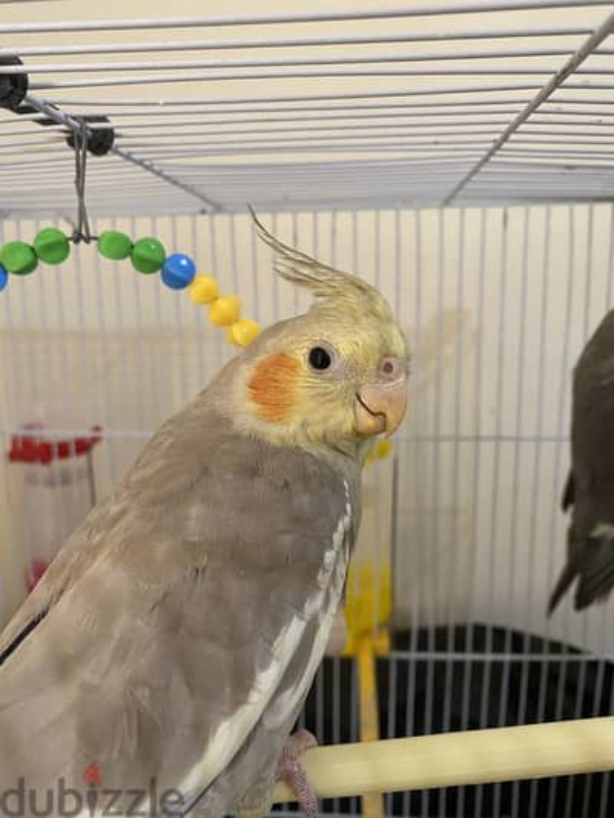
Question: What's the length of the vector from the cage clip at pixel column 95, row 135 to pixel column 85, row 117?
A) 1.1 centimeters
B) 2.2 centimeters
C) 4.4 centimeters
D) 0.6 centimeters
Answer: B

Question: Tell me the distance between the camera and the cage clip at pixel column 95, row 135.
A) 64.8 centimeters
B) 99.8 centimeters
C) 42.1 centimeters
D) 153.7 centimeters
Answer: C

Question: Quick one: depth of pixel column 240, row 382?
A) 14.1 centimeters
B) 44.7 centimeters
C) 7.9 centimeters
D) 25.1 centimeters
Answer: B

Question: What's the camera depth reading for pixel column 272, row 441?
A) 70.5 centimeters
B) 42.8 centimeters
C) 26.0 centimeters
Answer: B

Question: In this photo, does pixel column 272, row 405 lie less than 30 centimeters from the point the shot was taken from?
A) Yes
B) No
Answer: B

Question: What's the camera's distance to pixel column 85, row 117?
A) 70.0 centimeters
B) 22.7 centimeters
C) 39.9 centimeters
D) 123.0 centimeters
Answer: C

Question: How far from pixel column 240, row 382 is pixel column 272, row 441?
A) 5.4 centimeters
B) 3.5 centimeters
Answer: B

